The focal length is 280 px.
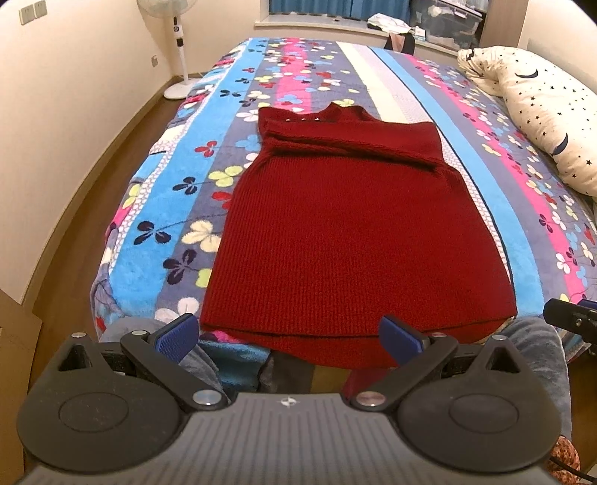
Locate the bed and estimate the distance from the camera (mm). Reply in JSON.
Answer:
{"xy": [156, 208], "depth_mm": 471}

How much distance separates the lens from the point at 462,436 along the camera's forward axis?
41 millimetres

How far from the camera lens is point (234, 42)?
5.607 ft

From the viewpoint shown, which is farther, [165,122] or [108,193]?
[165,122]

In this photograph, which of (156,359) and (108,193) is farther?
(108,193)

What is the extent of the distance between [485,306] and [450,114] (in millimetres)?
791

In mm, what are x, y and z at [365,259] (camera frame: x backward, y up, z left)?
(-417, -15, -115)

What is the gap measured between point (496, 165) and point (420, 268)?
55.7 centimetres

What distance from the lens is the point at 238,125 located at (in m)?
0.66

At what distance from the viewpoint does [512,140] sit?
79.3 centimetres

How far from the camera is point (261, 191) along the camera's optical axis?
1.591ft

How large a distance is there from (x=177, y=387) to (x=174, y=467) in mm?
28

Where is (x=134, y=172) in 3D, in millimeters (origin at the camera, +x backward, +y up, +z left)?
(-1272, 413, 826)

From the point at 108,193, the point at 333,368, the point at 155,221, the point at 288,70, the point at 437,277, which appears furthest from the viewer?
the point at 108,193

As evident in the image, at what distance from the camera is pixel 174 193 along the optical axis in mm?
494

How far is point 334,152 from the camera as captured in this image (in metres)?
0.56

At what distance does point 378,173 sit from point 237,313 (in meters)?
0.39

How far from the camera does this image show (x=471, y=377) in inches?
2.36
